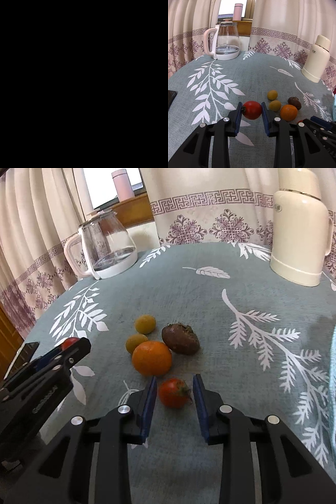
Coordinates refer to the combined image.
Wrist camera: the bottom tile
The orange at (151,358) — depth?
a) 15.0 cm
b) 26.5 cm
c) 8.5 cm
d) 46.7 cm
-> a)
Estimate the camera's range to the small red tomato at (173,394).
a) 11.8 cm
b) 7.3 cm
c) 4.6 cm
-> a)
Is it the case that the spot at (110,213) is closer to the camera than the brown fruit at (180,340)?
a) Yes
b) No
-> b)
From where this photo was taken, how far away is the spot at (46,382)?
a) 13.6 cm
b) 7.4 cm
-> b)
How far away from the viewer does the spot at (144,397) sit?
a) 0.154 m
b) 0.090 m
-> b)
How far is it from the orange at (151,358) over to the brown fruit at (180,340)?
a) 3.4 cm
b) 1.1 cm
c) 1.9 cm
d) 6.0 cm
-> a)
